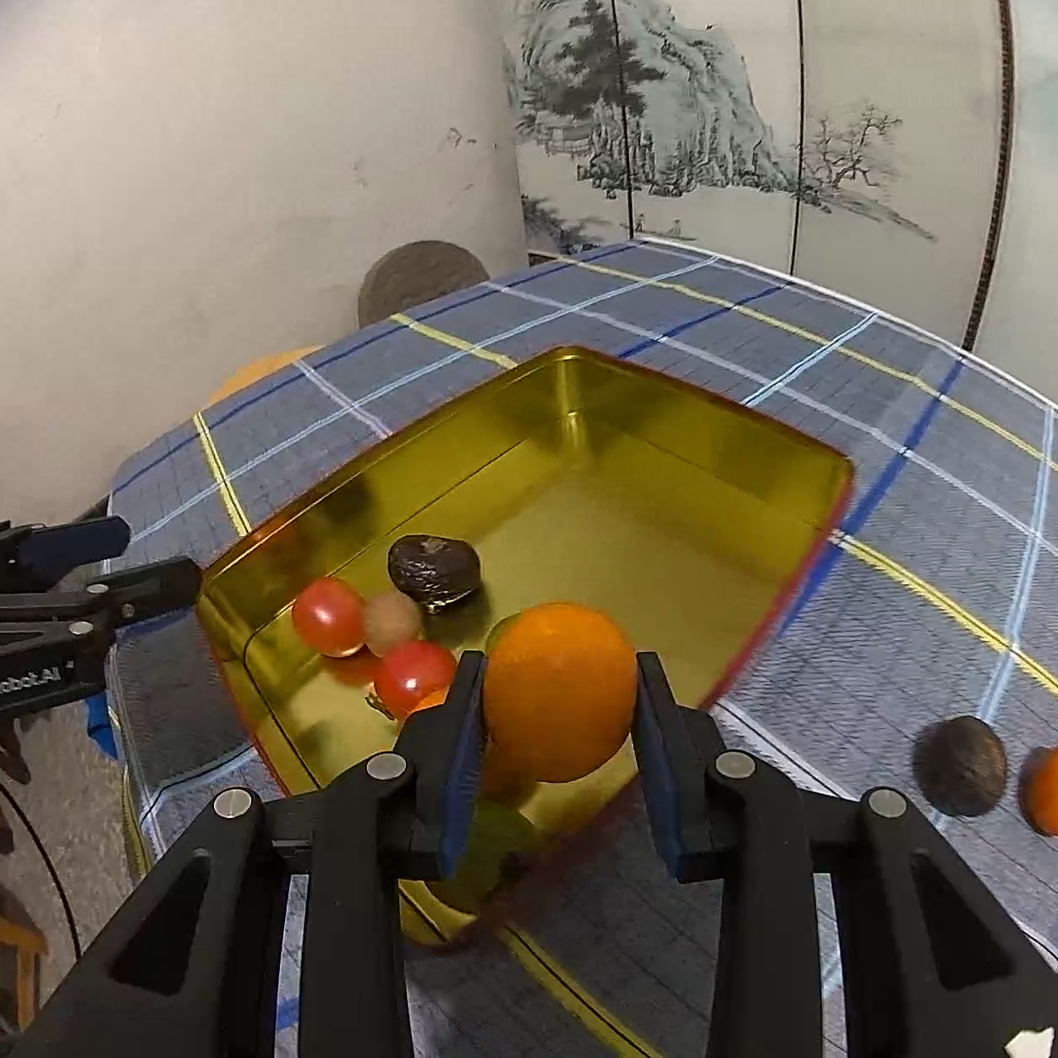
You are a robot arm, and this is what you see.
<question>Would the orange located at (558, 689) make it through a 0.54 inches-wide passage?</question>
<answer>Nope</answer>
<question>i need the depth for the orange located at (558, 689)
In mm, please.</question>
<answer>96 millimeters</answer>
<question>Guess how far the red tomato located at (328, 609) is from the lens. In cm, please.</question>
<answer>19 centimeters</answer>
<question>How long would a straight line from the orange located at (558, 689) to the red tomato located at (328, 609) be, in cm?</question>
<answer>13 centimeters</answer>
